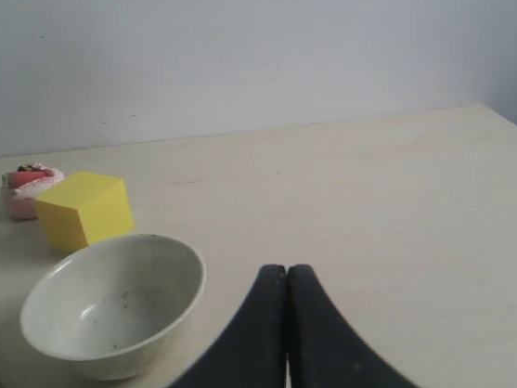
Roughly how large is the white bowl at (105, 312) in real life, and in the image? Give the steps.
Actual span ≈ 11.9 cm
Edge pixels: (70, 366), (152, 235)
Span in the image = √((152 - 70)² + (366 - 235)²) = 155 px
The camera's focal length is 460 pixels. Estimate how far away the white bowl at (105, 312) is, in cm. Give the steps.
Depth = focal length · actual span / span in the image = 460 · 11.9 / 155 = 35.3 cm
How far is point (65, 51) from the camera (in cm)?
60.7
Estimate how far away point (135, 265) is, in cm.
38.2
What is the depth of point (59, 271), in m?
0.35
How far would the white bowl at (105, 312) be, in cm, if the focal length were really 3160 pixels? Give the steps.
Depth = focal length · actual span / span in the image = 3160 · 11.9 / 155 = 242.6 cm
